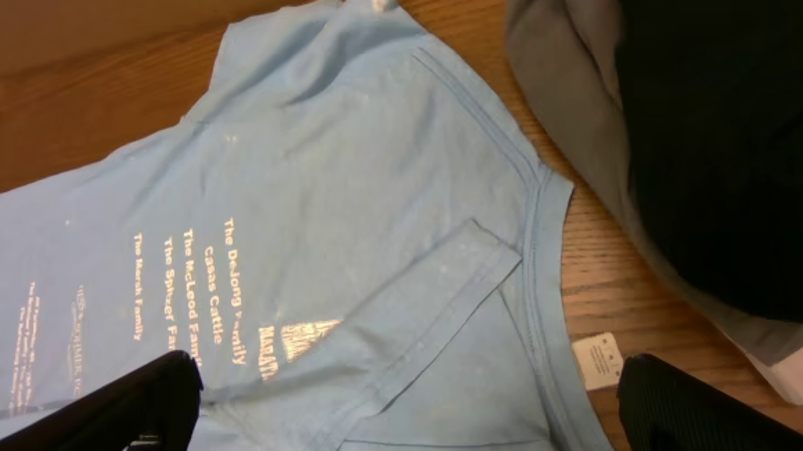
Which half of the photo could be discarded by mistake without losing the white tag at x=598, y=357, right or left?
Left
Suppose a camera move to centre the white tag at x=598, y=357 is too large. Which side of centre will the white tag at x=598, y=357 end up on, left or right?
Left
